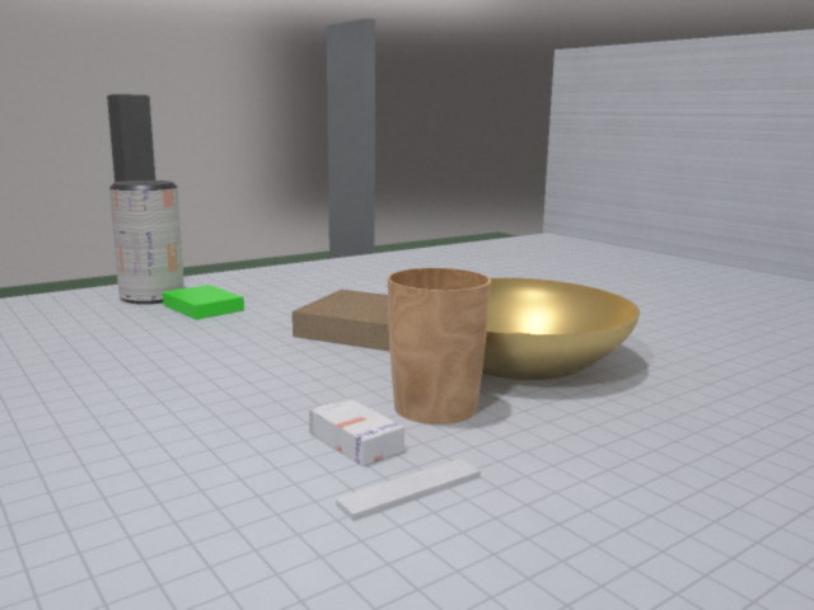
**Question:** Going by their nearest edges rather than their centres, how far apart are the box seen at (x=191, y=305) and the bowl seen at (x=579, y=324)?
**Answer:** ~20.1 centimetres.

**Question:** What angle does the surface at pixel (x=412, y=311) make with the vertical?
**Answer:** ~2°.

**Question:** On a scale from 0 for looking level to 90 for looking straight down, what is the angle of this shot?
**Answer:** ~15°.

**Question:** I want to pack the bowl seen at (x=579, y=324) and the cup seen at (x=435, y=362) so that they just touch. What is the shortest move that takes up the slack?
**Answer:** ~0.6 centimetres.

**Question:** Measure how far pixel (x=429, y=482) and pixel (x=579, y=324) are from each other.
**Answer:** ~29.4 centimetres.

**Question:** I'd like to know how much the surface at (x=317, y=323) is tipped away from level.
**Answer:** ~90°.

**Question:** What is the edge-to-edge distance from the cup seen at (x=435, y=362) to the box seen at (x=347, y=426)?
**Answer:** ~3.0 centimetres.

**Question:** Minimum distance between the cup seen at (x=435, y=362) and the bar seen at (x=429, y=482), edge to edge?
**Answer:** ~5.5 centimetres.

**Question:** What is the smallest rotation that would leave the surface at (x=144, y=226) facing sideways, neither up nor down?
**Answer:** ~0°.

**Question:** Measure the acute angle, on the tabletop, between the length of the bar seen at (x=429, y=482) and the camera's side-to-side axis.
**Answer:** ~34°.

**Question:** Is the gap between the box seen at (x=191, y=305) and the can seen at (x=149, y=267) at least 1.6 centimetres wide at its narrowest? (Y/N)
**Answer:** N.

